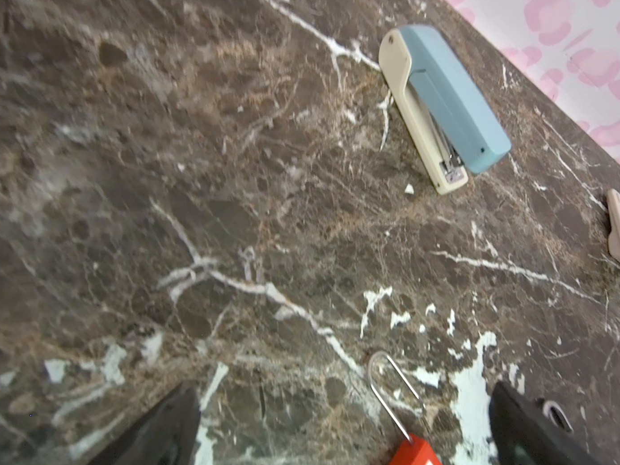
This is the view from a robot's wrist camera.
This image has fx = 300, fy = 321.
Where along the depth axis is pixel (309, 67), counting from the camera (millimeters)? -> ~262 mm
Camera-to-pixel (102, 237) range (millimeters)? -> ~178 mm
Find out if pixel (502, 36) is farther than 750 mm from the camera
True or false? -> false
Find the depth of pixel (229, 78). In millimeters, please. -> ~232 mm
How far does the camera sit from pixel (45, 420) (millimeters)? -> ~153 mm
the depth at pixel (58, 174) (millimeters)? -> ~178 mm
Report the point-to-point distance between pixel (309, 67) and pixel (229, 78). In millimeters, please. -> ~72 mm
